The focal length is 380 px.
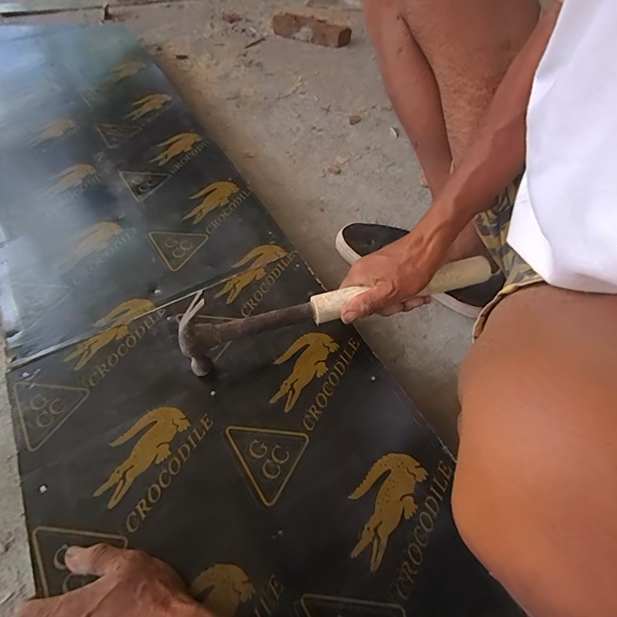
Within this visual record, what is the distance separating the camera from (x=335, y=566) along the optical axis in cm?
35.1

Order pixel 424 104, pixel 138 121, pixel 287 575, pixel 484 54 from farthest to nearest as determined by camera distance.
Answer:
pixel 138 121 → pixel 424 104 → pixel 484 54 → pixel 287 575

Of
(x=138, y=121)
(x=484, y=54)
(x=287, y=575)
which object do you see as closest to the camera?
(x=287, y=575)

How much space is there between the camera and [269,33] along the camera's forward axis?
3.797 feet

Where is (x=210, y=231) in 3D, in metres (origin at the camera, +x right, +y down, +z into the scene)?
(-0.153, -0.120, 0.588)

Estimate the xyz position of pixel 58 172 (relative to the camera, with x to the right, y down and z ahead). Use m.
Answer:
(-0.436, -0.238, 0.660)

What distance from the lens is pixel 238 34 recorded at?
116.0 centimetres

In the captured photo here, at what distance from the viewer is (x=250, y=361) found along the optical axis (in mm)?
466

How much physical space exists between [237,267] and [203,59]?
2.700 feet

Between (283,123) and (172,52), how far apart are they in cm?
49.0

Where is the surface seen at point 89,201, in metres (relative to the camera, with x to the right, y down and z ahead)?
(-0.366, -0.180, 0.631)

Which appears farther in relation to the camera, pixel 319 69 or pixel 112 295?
pixel 319 69

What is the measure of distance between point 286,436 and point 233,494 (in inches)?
3.06

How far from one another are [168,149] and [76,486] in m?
0.58

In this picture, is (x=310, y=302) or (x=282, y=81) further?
(x=282, y=81)

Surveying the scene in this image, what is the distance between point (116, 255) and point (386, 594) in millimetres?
534

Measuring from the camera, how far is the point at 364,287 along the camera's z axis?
43.2 cm

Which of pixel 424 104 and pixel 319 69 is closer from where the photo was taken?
pixel 424 104

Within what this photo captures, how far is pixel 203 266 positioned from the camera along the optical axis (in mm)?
548

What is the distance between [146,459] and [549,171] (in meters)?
0.44

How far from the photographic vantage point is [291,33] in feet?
3.65

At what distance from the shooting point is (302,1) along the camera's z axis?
128.6cm

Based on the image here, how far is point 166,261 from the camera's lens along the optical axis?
55.4cm
